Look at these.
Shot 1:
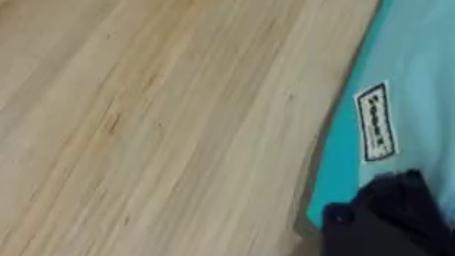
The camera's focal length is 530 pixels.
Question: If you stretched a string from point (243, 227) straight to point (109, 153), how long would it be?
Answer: 0.072 metres

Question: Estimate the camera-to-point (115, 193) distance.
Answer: 0.251 metres

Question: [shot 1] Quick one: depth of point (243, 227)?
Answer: 0.247 metres

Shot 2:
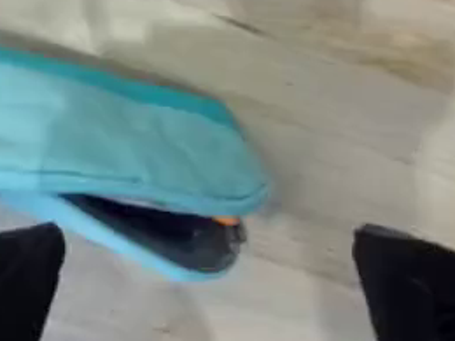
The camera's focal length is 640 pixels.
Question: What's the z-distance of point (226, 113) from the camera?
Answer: 0.356 metres

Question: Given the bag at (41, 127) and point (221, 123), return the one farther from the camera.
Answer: Point (221, 123)

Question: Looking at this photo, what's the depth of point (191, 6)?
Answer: 0.345 metres

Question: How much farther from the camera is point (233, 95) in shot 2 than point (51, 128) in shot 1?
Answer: 0.100 metres

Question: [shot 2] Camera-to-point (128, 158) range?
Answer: 0.287 metres

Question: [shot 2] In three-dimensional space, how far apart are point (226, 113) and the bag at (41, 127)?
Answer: 0.110 metres

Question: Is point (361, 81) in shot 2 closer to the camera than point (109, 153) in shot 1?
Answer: No

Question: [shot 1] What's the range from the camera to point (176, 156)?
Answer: 0.262 metres

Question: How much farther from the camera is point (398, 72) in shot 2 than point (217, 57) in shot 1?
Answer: 0.067 metres

